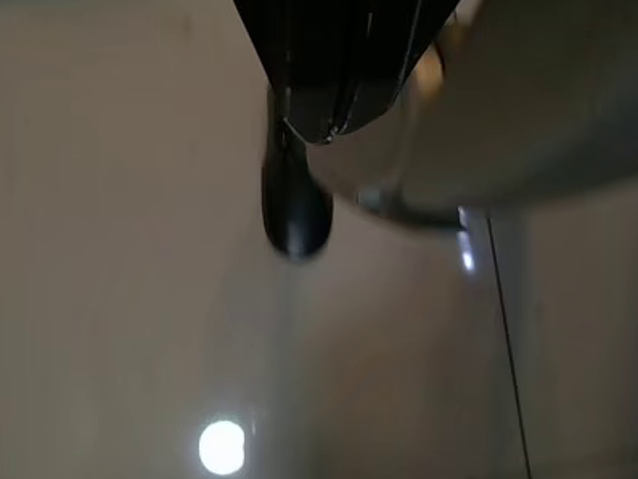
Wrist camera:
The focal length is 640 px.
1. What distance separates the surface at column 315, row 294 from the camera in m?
Approx. 0.637 m.
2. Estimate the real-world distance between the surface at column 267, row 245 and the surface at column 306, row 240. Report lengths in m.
Approx. 0.038 m.
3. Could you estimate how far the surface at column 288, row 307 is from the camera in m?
Approx. 0.632 m.
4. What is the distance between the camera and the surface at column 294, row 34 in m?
Approx. 0.074 m.
